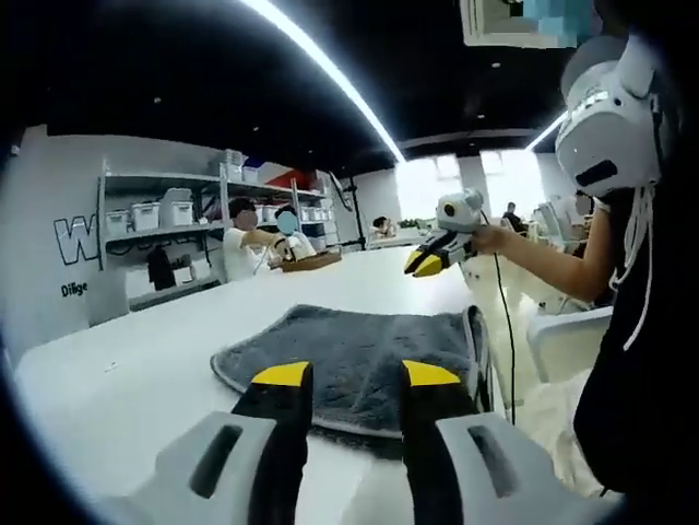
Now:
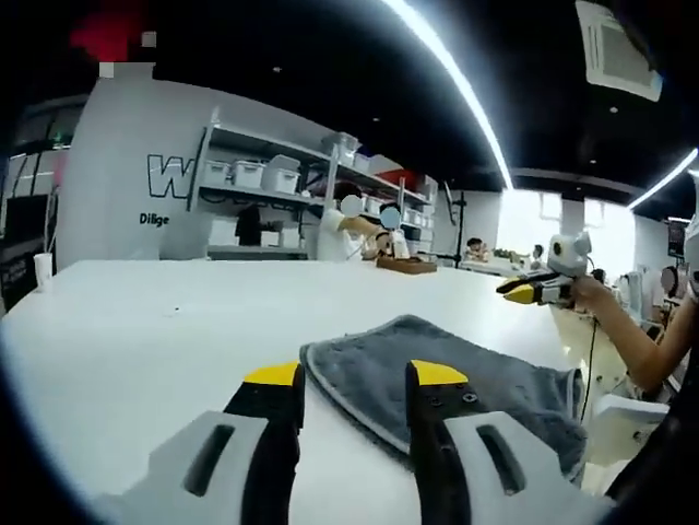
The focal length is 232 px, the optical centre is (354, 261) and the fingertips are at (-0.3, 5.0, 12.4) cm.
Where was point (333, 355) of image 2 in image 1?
[234, 358]
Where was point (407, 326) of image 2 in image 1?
[300, 316]
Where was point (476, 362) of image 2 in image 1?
[363, 329]
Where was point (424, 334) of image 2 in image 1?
[314, 318]
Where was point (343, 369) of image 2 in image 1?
[243, 366]
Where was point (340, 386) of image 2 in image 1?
[240, 379]
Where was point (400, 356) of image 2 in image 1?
[291, 344]
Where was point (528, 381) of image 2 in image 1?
[414, 331]
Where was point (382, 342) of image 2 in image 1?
[276, 336]
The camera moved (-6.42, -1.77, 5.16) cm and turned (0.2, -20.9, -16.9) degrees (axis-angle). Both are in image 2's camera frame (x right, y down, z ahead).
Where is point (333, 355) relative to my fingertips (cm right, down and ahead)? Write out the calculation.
Same point in image 1: (234, 358)
Lens distortion: too large to triangulate
Depth by eye ~ 25.8 cm
Right of the camera ~ -2.5 cm
Down from the camera ~ 11.1 cm
Offset = (right, down, depth) - fingertips = (-2.5, 11.1, 25.8) - (-0.3, 5.0, 12.4) = (-2.2, 6.1, 13.4) cm
Would the fingertips close on that exact spot? no
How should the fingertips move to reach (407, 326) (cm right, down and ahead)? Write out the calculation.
Same point in image 1: (300, 316)
Lens distortion: too large to triangulate
Depth by eye ~ 36.9 cm
Right of the camera ~ 9.0 cm
Down from the camera ~ 10.7 cm
Offset = (right, down, depth) - fingertips = (9.0, 10.7, 36.9) - (-0.3, 5.0, 12.4) = (9.3, 5.7, 24.5) cm
Would the fingertips close on that exact spot? no
